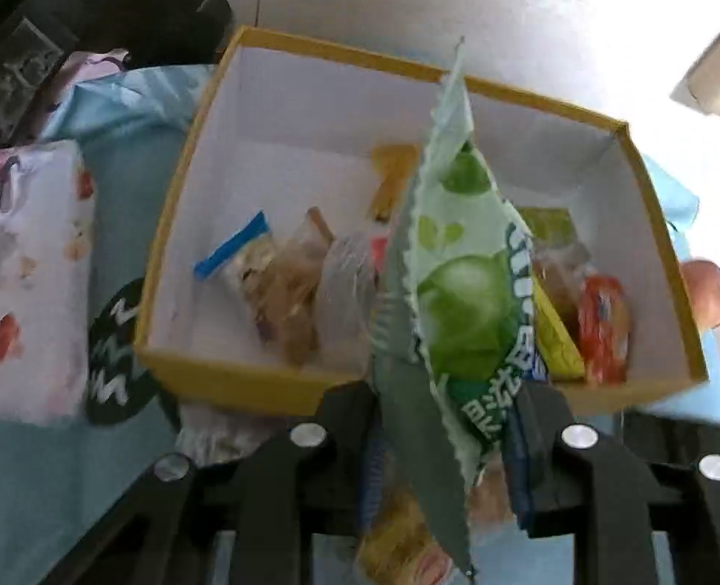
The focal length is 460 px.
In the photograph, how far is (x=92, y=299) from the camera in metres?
0.292

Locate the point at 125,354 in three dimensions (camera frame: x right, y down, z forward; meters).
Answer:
(-0.160, 0.045, 0.280)

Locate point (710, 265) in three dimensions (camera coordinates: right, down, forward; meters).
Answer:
(0.328, -0.017, 0.340)

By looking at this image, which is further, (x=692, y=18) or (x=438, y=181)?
(x=692, y=18)

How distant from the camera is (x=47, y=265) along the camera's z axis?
0.249 metres

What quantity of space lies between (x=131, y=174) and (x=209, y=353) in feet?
0.544

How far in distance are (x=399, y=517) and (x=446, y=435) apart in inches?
6.98

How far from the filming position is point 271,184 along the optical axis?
0.363 meters

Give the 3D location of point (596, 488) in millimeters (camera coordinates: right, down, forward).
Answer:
(37, 34, 64)

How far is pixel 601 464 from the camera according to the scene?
69 millimetres

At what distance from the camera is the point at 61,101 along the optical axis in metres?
0.296

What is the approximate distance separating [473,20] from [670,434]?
43.9 centimetres

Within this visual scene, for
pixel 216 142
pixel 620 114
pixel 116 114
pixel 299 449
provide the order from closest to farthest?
pixel 299 449, pixel 216 142, pixel 116 114, pixel 620 114

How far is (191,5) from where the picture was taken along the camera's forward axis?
302mm

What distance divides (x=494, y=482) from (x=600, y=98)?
1.417ft

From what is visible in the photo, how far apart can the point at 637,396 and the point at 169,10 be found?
0.446 m

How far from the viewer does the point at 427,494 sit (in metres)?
0.095

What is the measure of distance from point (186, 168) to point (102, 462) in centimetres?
19.5

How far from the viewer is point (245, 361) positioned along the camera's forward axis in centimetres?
30.1

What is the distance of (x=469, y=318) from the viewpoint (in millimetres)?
90

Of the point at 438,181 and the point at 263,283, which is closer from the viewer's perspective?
the point at 438,181

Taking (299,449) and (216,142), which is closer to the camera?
(299,449)

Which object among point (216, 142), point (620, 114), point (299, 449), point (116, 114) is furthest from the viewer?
point (620, 114)
